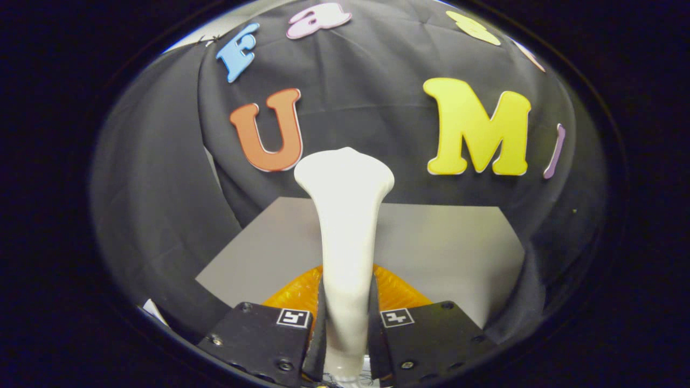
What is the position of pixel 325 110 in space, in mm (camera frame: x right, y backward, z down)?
(-64, -407, -264)

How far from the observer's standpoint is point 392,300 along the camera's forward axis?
8.2 cm

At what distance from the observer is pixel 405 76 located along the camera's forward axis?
31.9cm

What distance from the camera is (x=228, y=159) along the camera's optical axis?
49.5 centimetres

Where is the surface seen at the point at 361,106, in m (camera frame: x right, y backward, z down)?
(0.031, -0.391, -0.266)

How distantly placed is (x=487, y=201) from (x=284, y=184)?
2.303 feet

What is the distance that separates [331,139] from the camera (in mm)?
450

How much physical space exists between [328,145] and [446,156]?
0.331m

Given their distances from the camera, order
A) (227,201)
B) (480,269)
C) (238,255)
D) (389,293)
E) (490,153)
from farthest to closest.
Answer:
(227,201) > (490,153) > (238,255) > (480,269) > (389,293)

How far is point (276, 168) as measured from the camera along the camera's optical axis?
519 millimetres

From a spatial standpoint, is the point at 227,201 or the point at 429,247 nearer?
the point at 429,247

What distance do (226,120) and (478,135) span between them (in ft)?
2.631

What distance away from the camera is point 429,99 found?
0.348 meters

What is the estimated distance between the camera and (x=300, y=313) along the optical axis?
0.062 metres

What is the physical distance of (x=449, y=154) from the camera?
1.348ft

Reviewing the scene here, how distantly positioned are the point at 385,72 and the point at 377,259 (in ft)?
1.554

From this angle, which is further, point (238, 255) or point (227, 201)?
point (227, 201)
